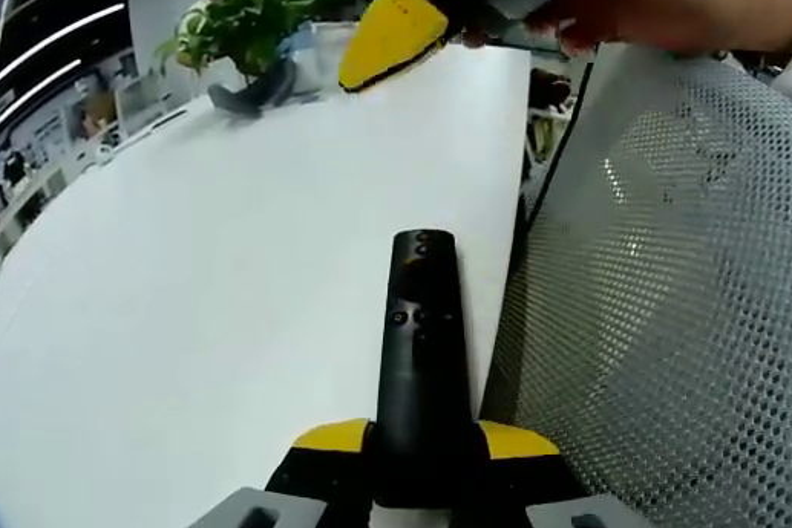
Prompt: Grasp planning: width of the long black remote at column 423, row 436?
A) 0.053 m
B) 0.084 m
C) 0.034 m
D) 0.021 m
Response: C

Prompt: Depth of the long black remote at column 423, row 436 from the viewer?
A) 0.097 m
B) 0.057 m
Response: A

